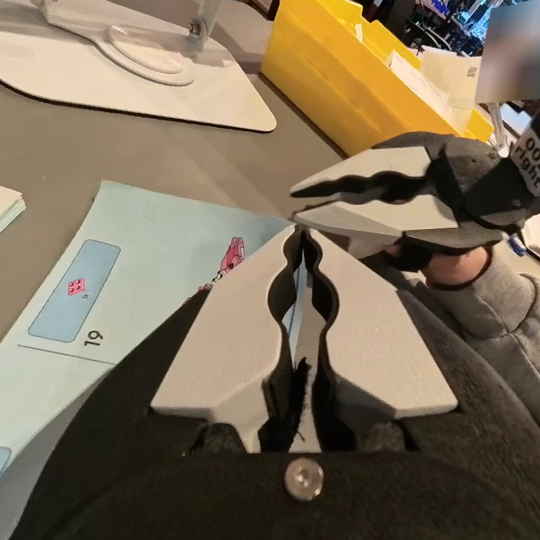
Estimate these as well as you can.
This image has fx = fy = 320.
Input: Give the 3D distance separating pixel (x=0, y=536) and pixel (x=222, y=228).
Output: Straight line: 16.9 centimeters.
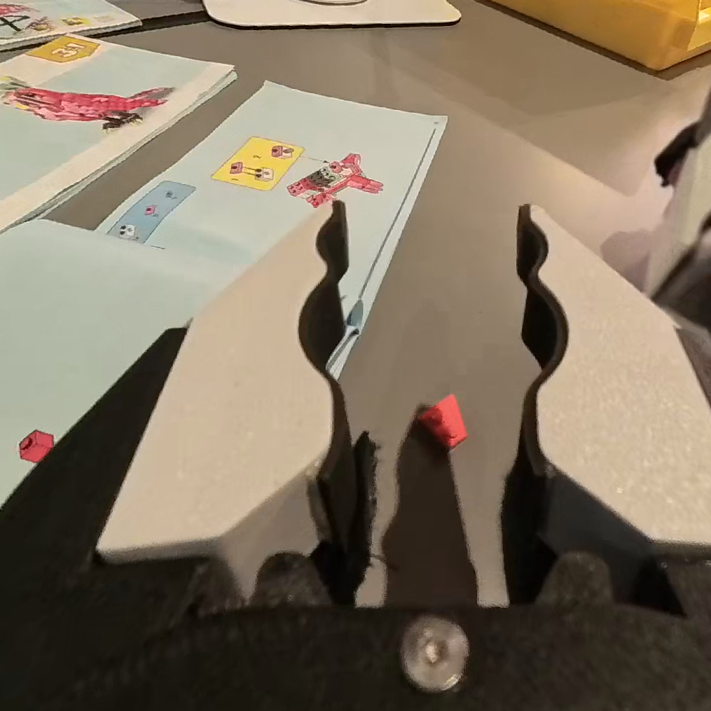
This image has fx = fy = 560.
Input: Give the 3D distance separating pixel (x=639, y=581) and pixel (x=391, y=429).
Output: Straight line: 13.9 centimeters.
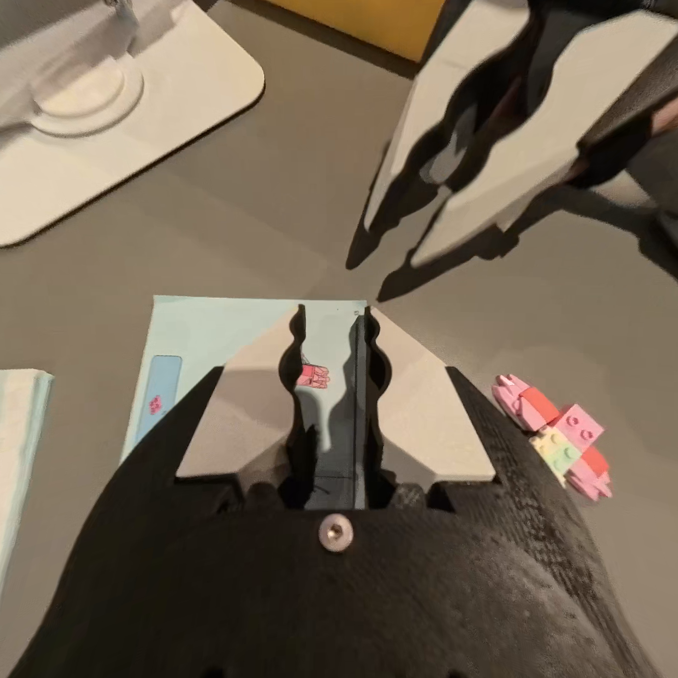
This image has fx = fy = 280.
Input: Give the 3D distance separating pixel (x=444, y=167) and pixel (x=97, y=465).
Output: Straight line: 24.3 centimeters.
